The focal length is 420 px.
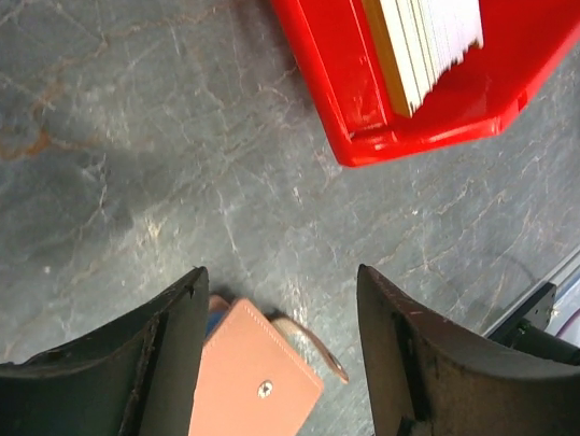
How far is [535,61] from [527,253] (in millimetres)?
326

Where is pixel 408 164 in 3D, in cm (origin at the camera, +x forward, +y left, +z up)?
(26.7, -7.5, 3.4)

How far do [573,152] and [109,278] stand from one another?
468 millimetres

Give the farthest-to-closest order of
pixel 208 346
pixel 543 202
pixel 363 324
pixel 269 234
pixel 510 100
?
pixel 543 202 > pixel 269 234 > pixel 208 346 > pixel 510 100 > pixel 363 324

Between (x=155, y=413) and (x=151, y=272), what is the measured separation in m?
0.10

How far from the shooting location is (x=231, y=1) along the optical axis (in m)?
0.17

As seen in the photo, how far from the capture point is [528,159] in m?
0.38

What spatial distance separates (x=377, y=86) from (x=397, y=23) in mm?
24

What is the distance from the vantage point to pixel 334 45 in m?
0.15

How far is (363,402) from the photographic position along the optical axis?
0.32 meters

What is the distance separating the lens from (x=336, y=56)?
0.16 metres

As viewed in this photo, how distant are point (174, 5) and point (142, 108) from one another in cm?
3.9

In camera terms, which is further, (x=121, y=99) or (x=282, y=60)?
(x=282, y=60)

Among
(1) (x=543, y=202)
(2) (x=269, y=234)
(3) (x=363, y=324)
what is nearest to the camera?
(3) (x=363, y=324)

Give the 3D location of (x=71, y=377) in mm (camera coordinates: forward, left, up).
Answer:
(54, 28, -21)

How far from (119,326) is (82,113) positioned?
0.09m

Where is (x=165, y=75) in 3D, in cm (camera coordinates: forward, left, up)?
(15.8, 4.7, 5.3)

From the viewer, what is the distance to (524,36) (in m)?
0.19

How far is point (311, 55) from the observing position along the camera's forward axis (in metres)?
0.16

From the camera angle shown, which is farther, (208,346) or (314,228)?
(314,228)

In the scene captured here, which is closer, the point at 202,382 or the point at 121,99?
the point at 121,99

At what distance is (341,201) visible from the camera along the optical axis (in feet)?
0.78

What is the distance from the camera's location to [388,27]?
0.14 meters
